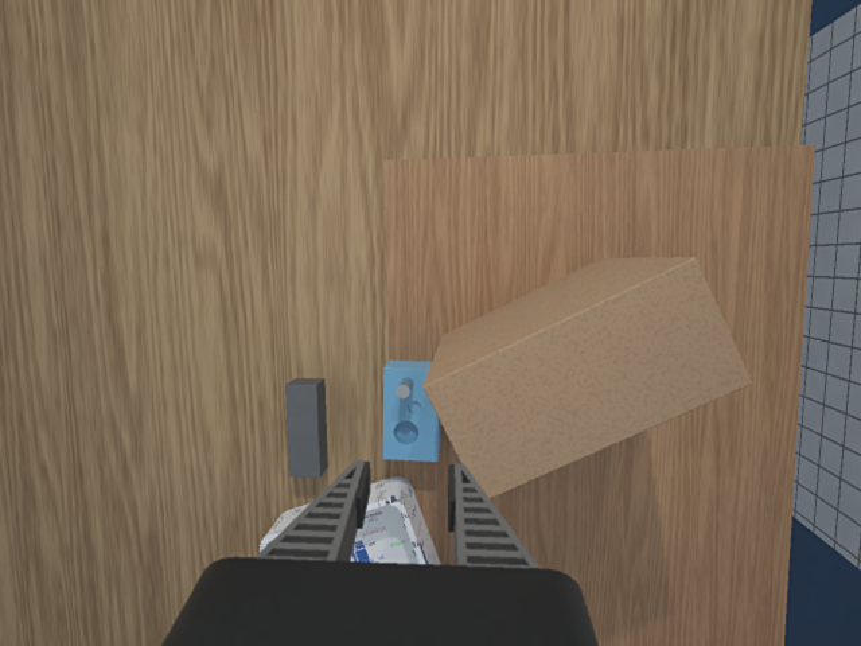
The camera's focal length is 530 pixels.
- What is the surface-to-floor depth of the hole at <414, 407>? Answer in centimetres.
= 0.4
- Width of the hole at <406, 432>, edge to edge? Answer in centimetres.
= 2.4
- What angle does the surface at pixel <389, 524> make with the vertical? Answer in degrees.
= 90
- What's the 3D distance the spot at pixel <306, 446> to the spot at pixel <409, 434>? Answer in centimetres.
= 10.7
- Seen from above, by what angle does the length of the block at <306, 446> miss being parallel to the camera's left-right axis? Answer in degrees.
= 89
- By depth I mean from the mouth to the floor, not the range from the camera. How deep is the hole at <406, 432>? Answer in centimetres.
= 1.1
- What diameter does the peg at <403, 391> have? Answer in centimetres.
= 1.2
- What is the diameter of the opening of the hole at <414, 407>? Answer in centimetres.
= 1.3
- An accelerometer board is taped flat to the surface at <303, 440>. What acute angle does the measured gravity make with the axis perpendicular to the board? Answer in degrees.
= 0
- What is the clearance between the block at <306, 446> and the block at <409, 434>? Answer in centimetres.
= 6.7
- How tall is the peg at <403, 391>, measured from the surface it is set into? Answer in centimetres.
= 3.1
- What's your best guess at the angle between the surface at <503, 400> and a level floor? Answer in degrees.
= 0
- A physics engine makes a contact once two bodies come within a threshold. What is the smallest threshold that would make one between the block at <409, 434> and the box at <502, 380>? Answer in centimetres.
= 1.3
